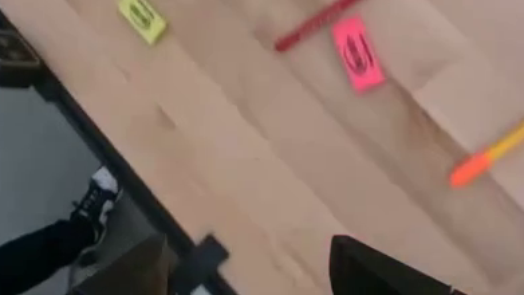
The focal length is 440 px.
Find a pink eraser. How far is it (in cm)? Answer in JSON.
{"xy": [359, 61], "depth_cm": 28.7}
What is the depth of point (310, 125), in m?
0.311
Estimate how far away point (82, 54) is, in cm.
38.2
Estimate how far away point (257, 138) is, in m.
0.328
